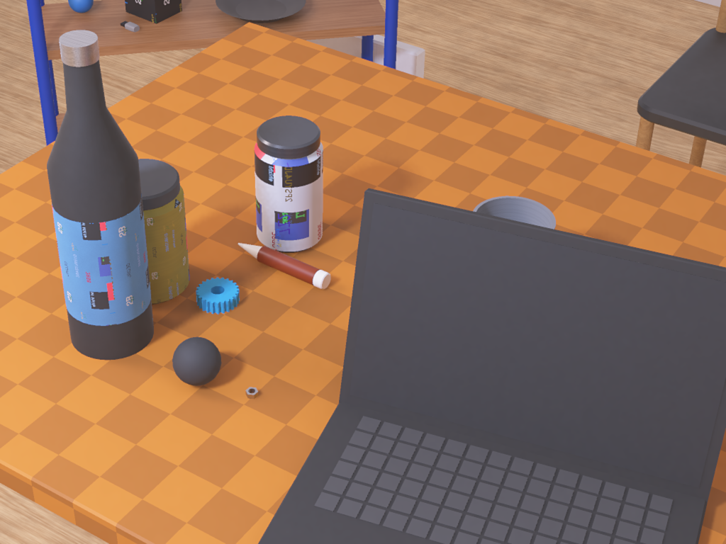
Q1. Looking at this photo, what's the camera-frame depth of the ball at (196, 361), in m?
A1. 1.149 meters.

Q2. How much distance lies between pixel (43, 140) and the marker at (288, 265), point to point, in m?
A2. 2.092 meters.

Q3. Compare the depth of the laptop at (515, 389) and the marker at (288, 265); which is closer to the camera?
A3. The laptop.

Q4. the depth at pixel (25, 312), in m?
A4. 1.253 meters.

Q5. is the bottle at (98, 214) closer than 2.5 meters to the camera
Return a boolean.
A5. True

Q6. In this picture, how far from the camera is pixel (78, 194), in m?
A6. 1.095 meters.

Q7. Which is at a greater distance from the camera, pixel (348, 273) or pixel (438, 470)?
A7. Pixel (348, 273).

